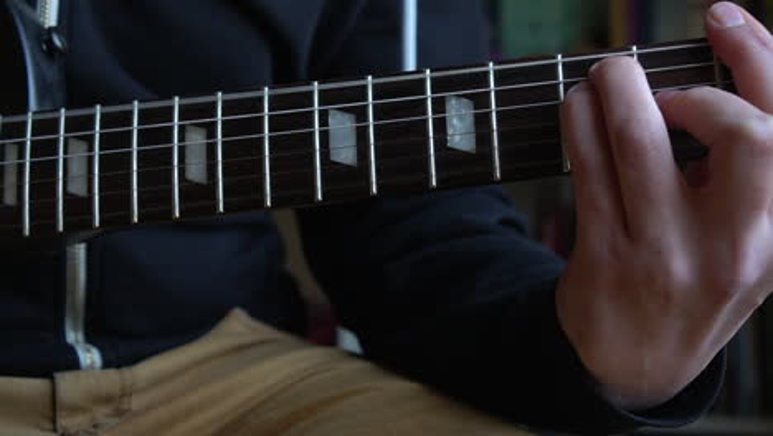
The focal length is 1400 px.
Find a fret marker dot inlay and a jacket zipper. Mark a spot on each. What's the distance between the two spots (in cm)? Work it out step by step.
Fret marker dot inlay: at (461, 124), depth: about 56.9 cm
Jacket zipper: at (78, 309), depth: about 67.9 cm
Difference across the image: about 19.7 cm
Depth difference = 67.9 - 56.9 = 11.0 cm
Straight-line distance = sqrt(difference across the image^2 + depth difference^2) = sqrt(19.7^2 + 11.0^2) = 22.6 cm
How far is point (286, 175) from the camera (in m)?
0.59
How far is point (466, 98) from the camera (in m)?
0.57
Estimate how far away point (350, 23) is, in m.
0.75
